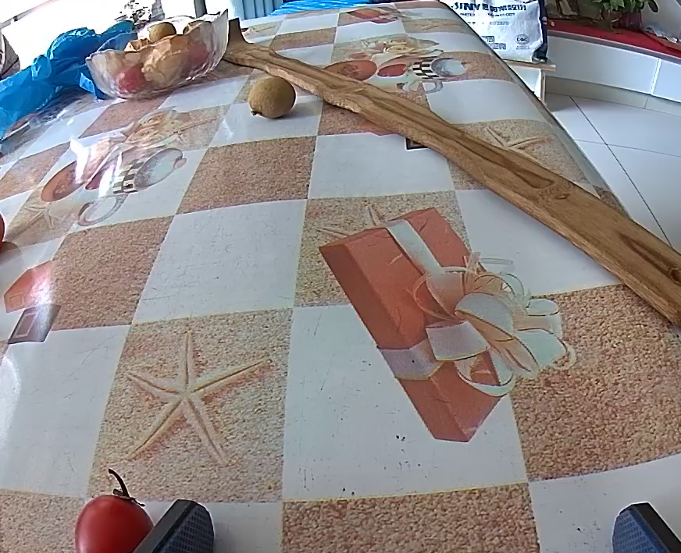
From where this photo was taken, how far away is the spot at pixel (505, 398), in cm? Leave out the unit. 12.5
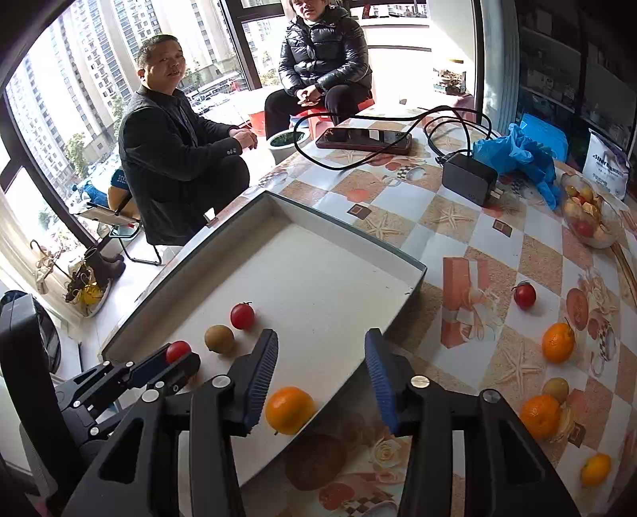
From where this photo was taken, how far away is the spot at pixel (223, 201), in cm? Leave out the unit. 81.7
